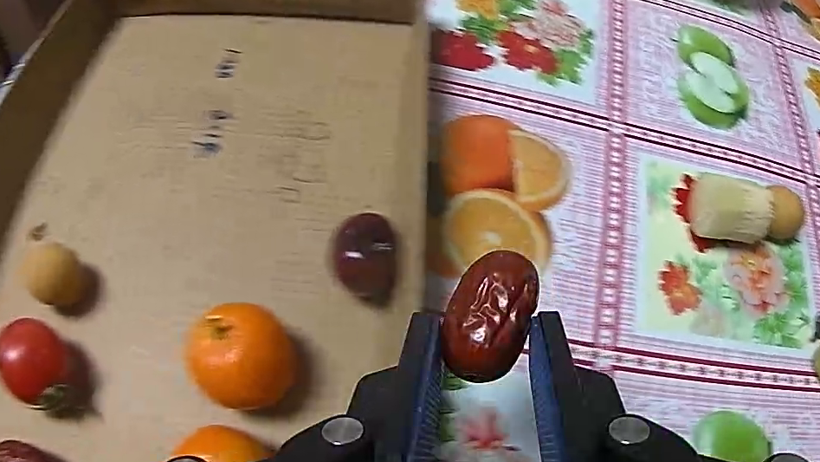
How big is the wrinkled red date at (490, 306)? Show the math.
Physical size: about 3.2 cm
Endpoints: (467, 381), (509, 250)
Apparent size = sqrt((509 - 467)^2 + (381 - 250)^2) = 138 px
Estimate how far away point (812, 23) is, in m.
0.360
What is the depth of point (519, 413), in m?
0.181
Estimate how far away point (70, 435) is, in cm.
13.9
